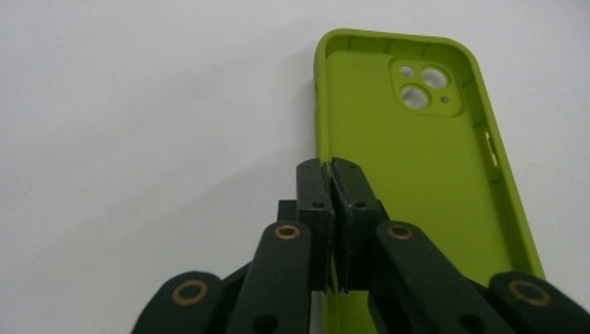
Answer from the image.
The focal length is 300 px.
Say how much deeper the surface at x=219, y=84 sits than the case at pixel x=419, y=173. (in centimetres) Just the number. 4.0
Please estimate how far the case at pixel x=419, y=173 lies from the surface at x=64, y=85. (in centimetres) Just the number. 16.5
Given the surface at x=483, y=203 and the surface at x=272, y=141, return the one farther from the camera. surface at x=272, y=141
How much larger is the depth of the surface at x=64, y=85 than that of the surface at x=150, y=272? (in centimetres) Just the number. 3.2
What's the range from the camera to the surface at x=22, y=142? (in centimetres) Just the number. 13.0
